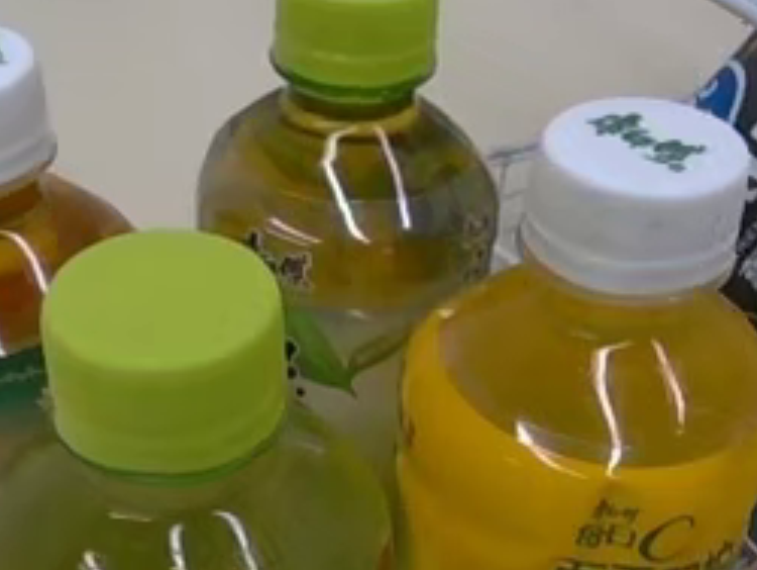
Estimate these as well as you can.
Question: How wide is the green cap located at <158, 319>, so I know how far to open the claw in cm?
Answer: approximately 2.8 cm

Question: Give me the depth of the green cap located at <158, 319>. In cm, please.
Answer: approximately 14.3 cm

